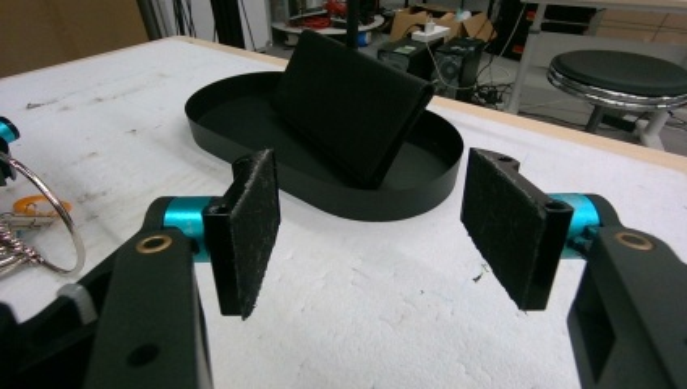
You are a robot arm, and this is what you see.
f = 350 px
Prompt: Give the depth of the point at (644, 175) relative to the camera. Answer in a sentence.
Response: From the lens, the point at (644, 175) is about 31 cm away.

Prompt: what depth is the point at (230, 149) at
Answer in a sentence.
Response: In camera coordinates, the point at (230, 149) has a depth of 31 cm.

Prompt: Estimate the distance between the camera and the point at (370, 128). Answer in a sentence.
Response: Relative to the camera, the point at (370, 128) sits at a depth of 29 cm.

